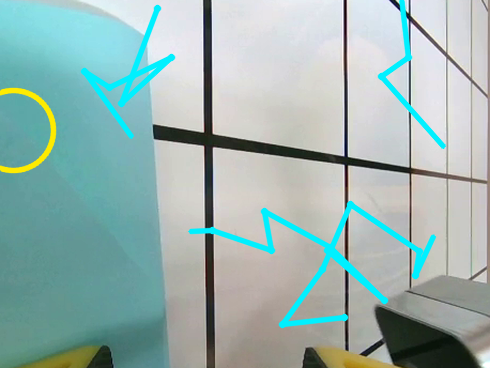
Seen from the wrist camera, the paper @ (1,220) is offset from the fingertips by 4.2 centimeters left.
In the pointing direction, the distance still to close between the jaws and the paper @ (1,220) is 0.6 centimeters.
